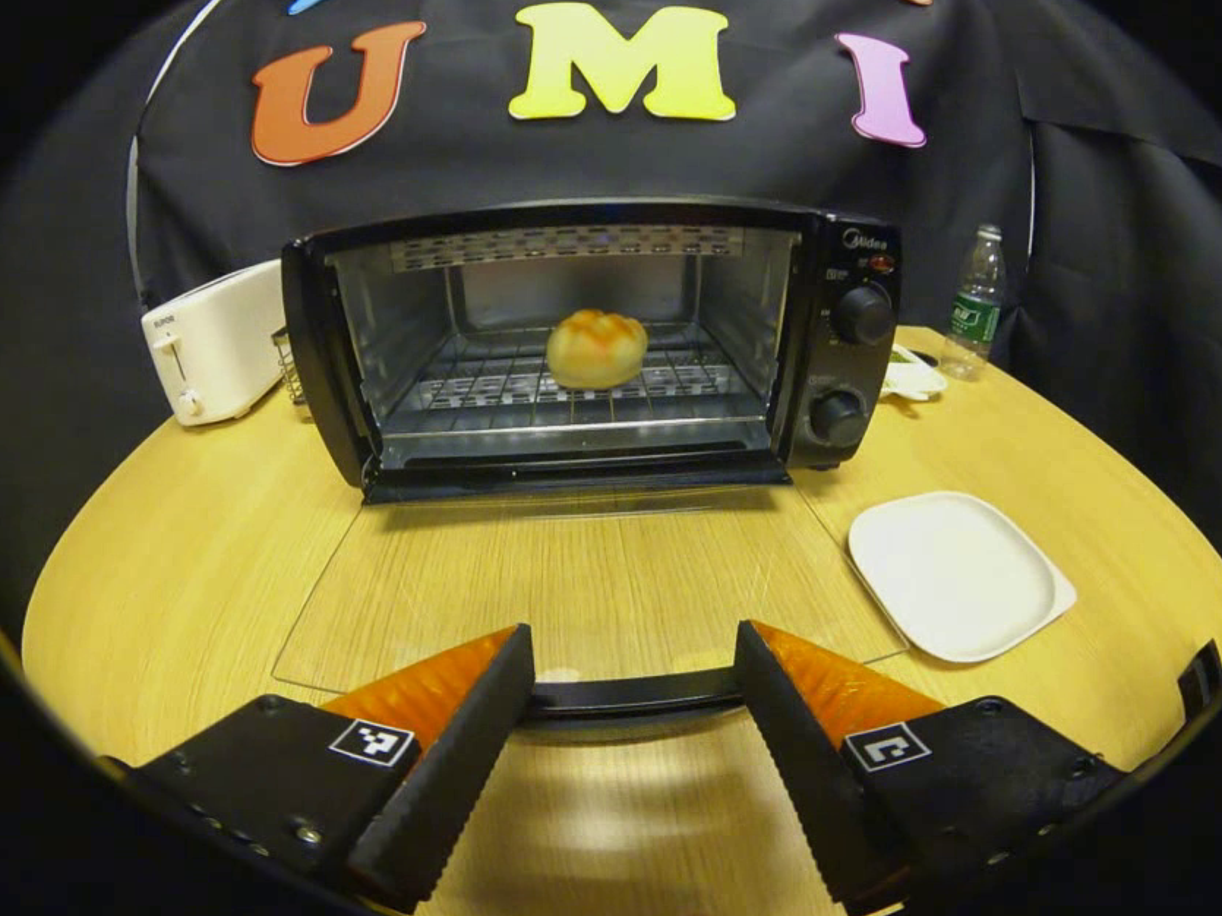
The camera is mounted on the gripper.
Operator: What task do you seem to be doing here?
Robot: I seem to be using the toaster oven to handle a piece of bread.
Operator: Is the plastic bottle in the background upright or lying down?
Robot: Standing upright
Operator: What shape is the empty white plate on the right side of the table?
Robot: It is roughly square with rounded corners.
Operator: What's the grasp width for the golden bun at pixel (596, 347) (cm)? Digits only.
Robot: 6.5
